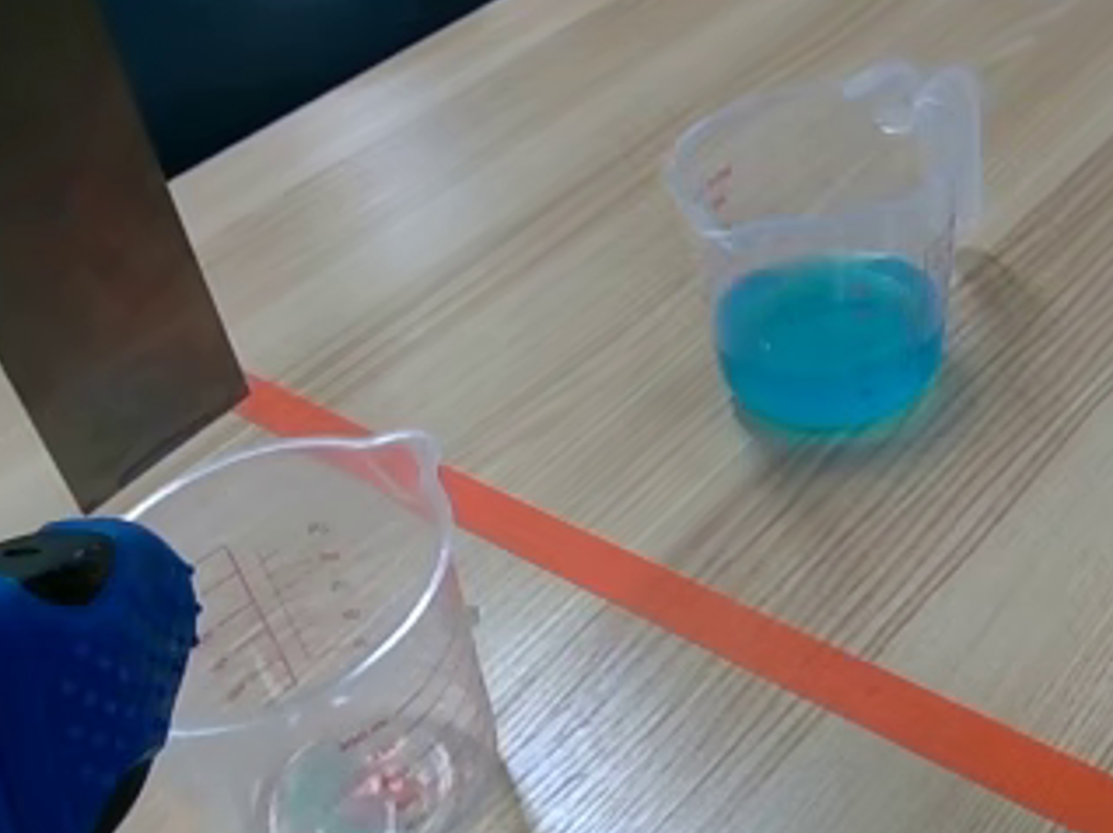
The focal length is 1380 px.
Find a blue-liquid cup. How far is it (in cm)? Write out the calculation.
Pixel: (855, 145)
Endpoints: (811, 85), (895, 414)
Size in the image = √((895 - 811)² + (414 - 85)²) = 340 px
True size ≈ 11.3 cm
Distance = focal length × true size / size in the image = 1380 × 11.3 / 340 = 45.9 cm
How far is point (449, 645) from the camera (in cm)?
32.0
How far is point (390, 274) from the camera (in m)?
0.584
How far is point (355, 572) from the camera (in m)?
0.365
